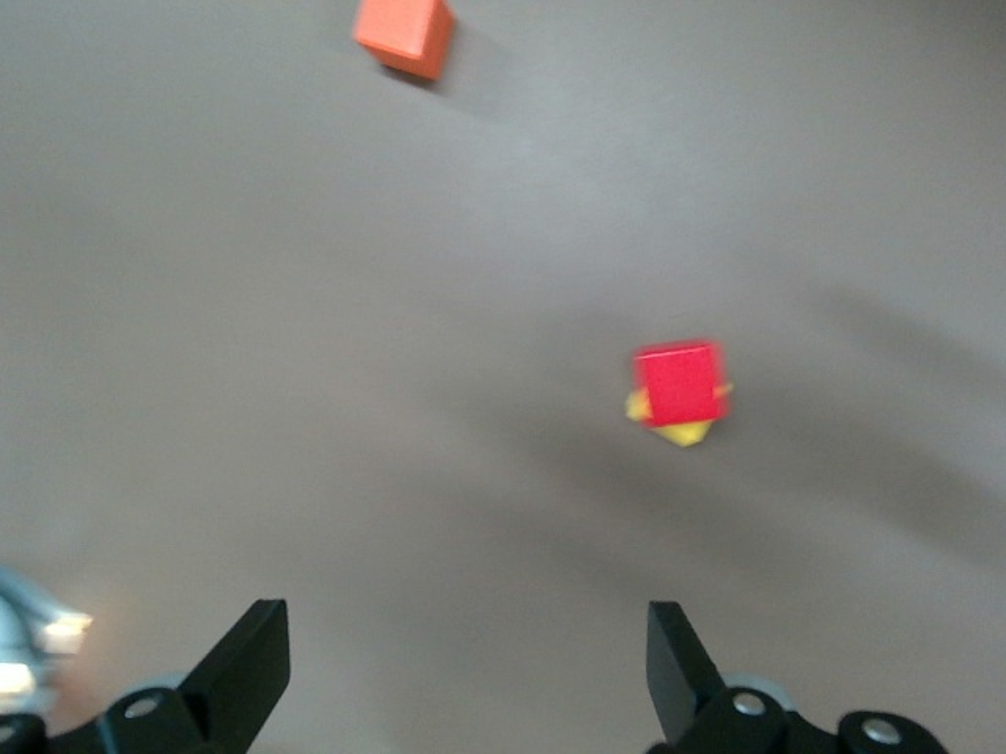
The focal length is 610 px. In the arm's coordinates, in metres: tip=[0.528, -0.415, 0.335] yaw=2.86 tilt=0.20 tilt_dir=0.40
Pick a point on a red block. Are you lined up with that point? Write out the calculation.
Red block: at (679, 385)
Going straight down, the gripper lands at: (560, 371)
Offset right in the picture ~ 0.083 m
Offset up in the picture ~ 0.011 m, ignoring height (the point only appears below the landing spot because of the viewpoint)
Picture right, in the arm's axes = (cos(yaw), sin(yaw)) = (cos(2.86), sin(2.86)) = (-0.961, 0.278)
Picture up, in the arm's axes = (-sin(yaw), cos(yaw)) = (-0.278, -0.961)
Move = offset right * picture right + offset up * picture up = 0.083 * (-0.961, 0.278) + 0.011 * (-0.278, -0.961) = (-0.083, 0.013) m
Goal = tip + move = (0.528, -0.415) + (-0.083, 0.013) = (0.445, -0.402) m
Length of the move = sqrt((-0.083)**2 + 0.013**2) = 0.084 m
Lined up (within 0.02 m)? 0.084 >= 0.02, so no
